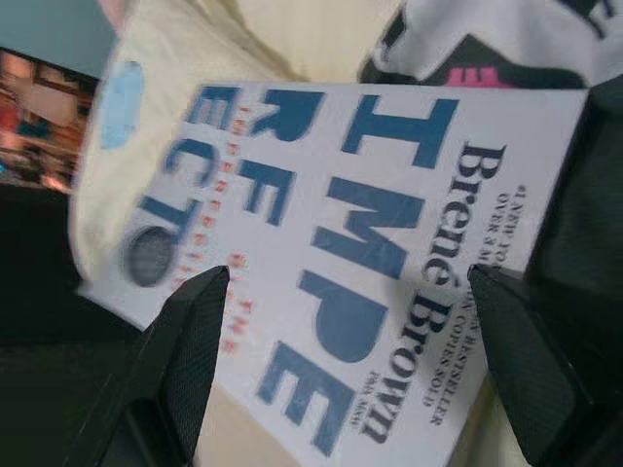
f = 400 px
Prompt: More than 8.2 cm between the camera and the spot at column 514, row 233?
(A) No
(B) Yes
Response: B

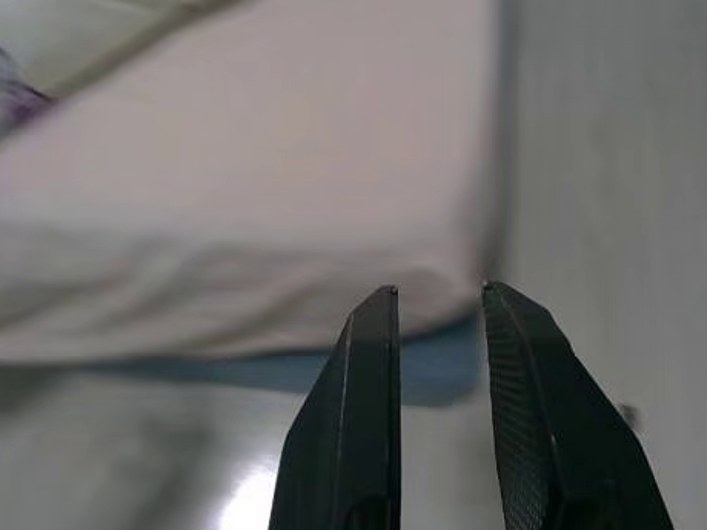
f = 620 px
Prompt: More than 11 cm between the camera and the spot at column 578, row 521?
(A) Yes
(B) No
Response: B

